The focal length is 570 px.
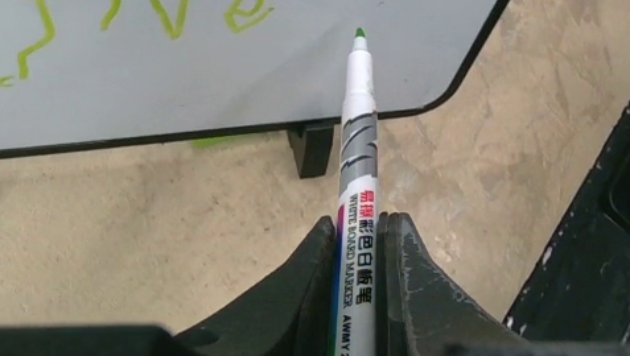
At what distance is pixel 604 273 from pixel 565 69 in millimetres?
124

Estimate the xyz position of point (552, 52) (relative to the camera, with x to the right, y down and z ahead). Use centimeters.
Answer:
(14.7, -7.8, 32.9)

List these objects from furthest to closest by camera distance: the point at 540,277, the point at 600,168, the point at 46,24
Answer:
1. the point at 600,168
2. the point at 540,277
3. the point at 46,24

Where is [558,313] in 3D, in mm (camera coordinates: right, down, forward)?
(128, 72, 290)

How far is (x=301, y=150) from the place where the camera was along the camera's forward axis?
26.5 cm

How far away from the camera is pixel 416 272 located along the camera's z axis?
9.9cm

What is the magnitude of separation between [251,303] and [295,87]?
0.156 metres

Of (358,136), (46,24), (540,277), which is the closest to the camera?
(358,136)

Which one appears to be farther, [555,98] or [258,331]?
[555,98]

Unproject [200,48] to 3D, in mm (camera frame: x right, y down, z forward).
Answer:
(-40, -46, 205)

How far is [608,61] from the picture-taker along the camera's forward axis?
338 mm

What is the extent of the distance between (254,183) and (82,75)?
94 millimetres

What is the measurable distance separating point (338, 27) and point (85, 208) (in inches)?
5.28

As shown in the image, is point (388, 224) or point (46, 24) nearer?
point (388, 224)

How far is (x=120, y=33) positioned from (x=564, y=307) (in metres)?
0.248

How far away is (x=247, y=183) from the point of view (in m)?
0.273

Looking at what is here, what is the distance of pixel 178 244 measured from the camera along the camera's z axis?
0.857 ft

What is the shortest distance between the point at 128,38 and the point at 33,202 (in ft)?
0.318

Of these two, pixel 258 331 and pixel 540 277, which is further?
pixel 540 277

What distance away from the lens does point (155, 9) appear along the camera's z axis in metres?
0.185

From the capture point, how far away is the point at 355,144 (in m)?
0.150

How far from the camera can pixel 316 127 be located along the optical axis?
0.838ft

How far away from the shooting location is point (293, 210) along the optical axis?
275mm
